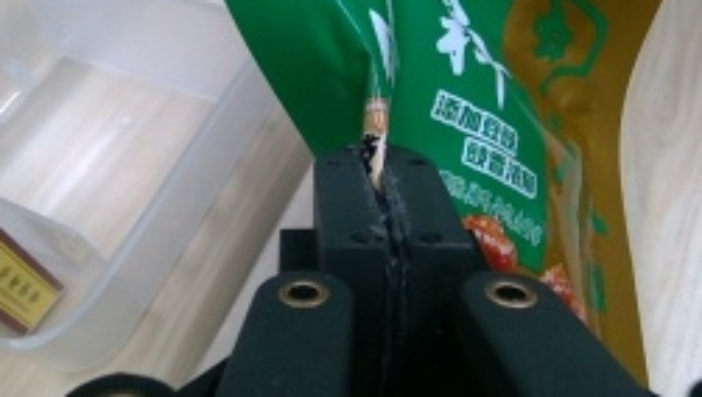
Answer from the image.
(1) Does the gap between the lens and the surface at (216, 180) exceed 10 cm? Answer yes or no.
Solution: yes
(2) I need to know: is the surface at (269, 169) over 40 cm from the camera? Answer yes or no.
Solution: no
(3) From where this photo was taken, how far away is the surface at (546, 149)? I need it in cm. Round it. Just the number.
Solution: 15
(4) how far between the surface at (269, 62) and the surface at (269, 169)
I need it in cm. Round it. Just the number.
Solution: 14
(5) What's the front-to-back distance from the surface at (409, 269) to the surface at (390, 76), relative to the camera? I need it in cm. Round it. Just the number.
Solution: 4
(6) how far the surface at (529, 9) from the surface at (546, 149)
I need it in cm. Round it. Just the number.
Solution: 4
